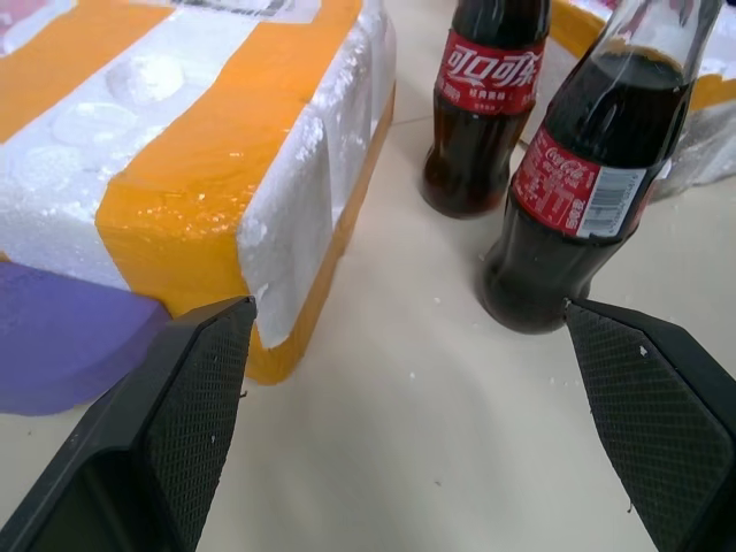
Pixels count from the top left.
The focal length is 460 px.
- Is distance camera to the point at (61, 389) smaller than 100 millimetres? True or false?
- false
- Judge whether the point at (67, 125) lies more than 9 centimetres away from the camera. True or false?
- true
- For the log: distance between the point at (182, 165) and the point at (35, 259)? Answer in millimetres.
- 74 millimetres
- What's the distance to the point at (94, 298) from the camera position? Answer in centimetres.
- 17.7 centimetres
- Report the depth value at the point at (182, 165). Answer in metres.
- 0.163 metres
